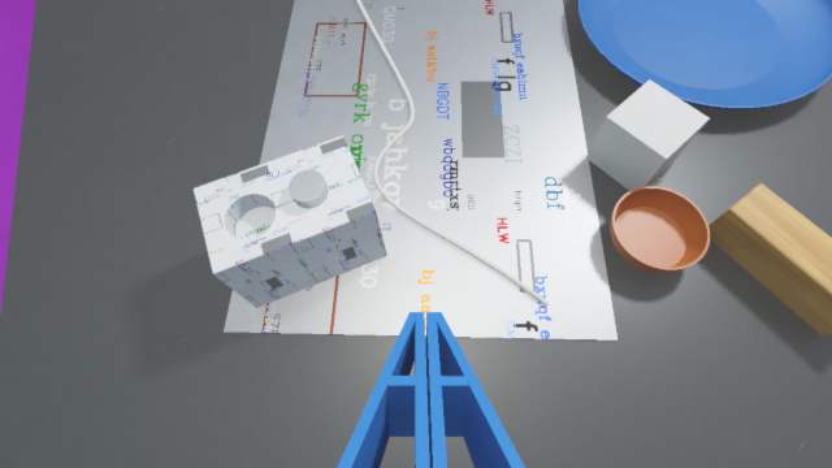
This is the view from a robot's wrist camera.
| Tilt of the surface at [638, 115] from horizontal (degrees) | 0° |
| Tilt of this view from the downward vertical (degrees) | 26° |
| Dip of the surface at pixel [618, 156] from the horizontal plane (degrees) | 90° |
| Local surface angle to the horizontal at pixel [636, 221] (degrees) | 0° |
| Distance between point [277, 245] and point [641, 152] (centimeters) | 26.0 cm |
